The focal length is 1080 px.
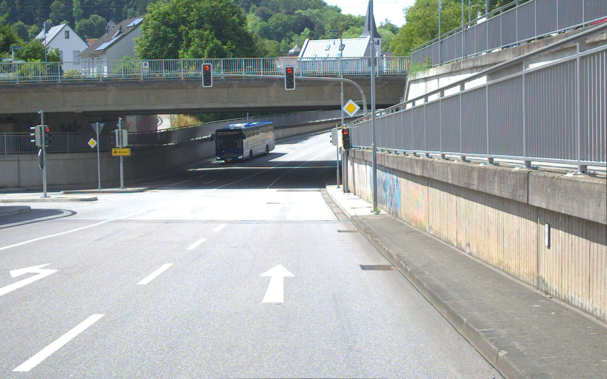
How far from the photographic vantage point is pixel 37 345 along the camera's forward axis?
916 cm

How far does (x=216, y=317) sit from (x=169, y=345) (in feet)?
5.46

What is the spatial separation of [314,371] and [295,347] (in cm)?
107

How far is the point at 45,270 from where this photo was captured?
51.2ft

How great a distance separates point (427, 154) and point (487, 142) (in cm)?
871

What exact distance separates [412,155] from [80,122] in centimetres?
5320

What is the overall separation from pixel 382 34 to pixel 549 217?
20.8m

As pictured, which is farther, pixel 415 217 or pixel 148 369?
pixel 415 217

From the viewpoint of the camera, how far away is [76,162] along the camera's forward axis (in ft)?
222

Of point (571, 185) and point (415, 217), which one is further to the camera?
point (415, 217)

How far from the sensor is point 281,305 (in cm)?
1183

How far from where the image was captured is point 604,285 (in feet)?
30.6

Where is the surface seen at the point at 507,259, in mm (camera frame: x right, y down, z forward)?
(2654, 938, 13926)

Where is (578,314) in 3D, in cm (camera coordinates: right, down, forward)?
(249, 115, 974)

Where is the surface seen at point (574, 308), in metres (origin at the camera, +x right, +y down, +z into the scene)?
(2.58, 1.15, 10.24)

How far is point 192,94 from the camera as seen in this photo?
67.2m

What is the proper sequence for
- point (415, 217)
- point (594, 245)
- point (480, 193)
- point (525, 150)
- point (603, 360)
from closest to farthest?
point (603, 360)
point (594, 245)
point (525, 150)
point (480, 193)
point (415, 217)

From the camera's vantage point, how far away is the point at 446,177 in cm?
1918

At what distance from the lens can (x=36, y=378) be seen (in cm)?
776

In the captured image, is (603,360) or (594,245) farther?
(594,245)

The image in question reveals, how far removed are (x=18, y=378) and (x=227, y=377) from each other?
1.47 meters

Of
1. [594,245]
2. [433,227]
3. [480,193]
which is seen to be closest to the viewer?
[594,245]

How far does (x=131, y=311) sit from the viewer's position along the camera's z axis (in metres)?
11.3
